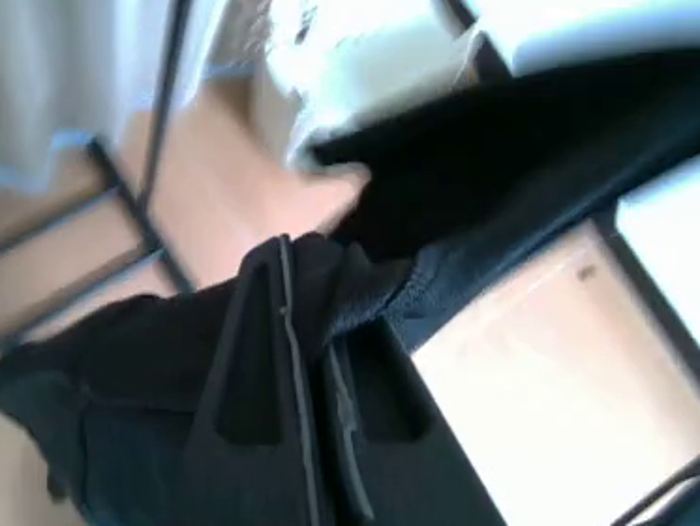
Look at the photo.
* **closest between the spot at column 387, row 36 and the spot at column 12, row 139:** the spot at column 12, row 139
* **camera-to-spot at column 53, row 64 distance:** 0.97m
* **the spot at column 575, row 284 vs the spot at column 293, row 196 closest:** the spot at column 293, row 196
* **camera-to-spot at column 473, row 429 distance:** 1.41m
